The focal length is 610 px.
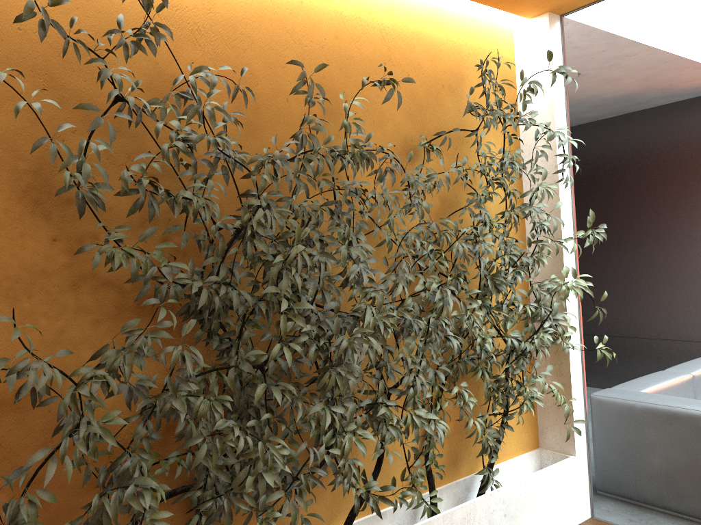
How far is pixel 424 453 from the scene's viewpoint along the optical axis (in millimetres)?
2790

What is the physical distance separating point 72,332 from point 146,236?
1.50ft

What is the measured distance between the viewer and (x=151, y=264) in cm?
206

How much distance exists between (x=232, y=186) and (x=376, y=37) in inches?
45.3

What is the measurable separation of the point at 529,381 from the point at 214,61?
2.23 m

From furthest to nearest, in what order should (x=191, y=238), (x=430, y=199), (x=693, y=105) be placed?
(x=693, y=105)
(x=430, y=199)
(x=191, y=238)

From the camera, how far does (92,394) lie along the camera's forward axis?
168 centimetres

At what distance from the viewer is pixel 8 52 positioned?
6.72 feet

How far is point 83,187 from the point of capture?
206 centimetres

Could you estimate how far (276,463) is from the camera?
2.03 meters

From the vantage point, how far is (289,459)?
2382 mm

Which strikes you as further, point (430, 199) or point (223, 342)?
point (430, 199)

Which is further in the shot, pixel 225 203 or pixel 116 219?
pixel 225 203

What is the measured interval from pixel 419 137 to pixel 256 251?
1291 millimetres

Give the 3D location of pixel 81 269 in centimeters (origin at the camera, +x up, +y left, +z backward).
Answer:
(-3, 96, -217)

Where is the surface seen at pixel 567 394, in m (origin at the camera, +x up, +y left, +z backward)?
(-0.78, -1.27, -3.56)

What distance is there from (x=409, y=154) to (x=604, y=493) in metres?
2.70

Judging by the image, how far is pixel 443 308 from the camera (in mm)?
2559

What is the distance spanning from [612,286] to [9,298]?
614 centimetres

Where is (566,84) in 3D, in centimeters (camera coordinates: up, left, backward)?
(95, -115, -325)

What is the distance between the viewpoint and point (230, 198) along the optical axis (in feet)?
8.30

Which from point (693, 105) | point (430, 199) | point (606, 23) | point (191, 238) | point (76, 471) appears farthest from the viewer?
point (693, 105)
